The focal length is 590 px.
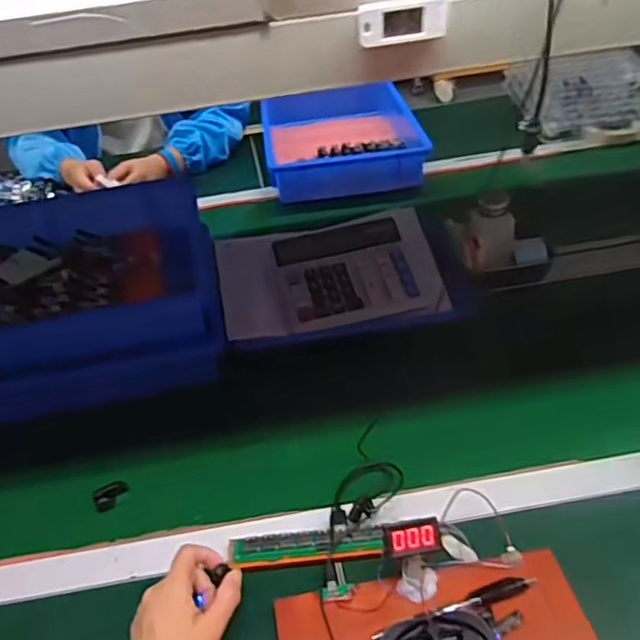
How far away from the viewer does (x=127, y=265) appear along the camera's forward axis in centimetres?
79.7

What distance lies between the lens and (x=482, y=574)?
511 mm

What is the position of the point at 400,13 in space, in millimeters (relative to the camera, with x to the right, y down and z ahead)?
(41, -161, 326)

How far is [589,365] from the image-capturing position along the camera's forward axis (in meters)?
0.951

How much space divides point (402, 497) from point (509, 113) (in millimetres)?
975

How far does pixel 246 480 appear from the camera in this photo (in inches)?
40.37

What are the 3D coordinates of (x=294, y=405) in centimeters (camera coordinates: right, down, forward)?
(-4.8, 15.7, 107.0)

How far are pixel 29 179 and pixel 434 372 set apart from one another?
90.4 centimetres

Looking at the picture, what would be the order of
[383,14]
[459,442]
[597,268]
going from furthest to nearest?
[459,442] → [597,268] → [383,14]

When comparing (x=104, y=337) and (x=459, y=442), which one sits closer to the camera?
(x=104, y=337)

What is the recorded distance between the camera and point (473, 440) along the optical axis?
3.467 feet

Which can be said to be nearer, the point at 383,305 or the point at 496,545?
the point at 496,545

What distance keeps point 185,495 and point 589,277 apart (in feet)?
2.368

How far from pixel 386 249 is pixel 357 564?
1.469 feet

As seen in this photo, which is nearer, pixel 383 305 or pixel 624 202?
pixel 383 305

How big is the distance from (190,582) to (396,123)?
99.5 centimetres

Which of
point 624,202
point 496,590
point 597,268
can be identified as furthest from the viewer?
point 624,202

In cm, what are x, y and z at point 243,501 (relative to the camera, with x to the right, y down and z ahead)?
(-13.5, 31.9, 101.6)

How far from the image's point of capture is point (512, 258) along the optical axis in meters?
0.824

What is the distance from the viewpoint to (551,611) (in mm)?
472

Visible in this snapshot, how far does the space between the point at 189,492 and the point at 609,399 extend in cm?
68.5

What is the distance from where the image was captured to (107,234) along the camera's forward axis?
2.804ft

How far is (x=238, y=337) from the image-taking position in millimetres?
796
